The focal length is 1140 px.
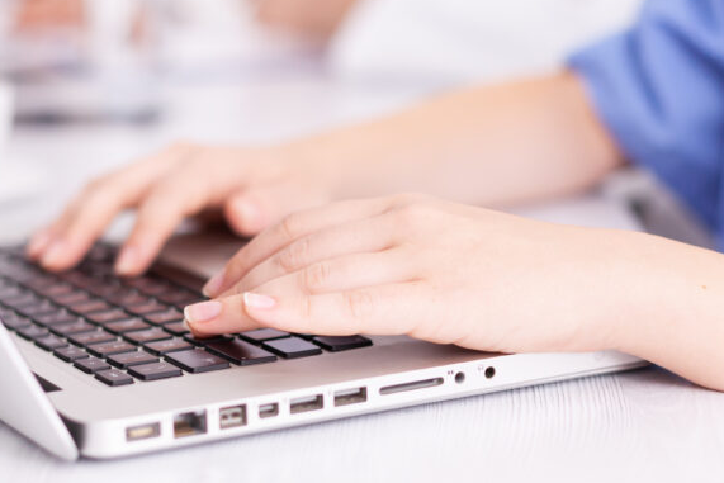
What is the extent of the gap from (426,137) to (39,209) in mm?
264

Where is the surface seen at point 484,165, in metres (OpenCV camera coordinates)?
(0.08, -0.05, 0.77)

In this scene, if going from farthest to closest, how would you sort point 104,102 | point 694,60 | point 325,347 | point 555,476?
1. point 104,102
2. point 694,60
3. point 325,347
4. point 555,476

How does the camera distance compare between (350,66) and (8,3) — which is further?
(8,3)

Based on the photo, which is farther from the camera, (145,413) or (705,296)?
(705,296)

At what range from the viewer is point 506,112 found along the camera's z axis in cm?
80

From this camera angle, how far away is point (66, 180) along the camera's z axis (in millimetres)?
845

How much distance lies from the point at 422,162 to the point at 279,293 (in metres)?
0.36

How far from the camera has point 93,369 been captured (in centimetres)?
40

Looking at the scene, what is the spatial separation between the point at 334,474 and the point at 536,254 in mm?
123

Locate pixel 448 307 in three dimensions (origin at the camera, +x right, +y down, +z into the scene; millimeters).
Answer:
(30, 23, 400)

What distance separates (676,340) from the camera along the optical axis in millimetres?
415

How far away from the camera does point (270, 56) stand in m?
1.58

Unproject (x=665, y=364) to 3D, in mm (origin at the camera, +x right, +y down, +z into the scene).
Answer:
(111, 45, 419)

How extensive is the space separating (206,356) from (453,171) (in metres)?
0.38

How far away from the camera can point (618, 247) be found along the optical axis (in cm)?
43

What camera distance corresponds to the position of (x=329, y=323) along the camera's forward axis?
400mm

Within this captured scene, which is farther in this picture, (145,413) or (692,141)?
(692,141)

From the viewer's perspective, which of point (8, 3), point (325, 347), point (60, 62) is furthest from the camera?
point (8, 3)

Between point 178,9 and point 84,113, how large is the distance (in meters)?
1.01

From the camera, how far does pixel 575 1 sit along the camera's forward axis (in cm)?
135

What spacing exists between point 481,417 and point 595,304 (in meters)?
0.06

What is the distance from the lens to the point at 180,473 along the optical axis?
1.15 feet
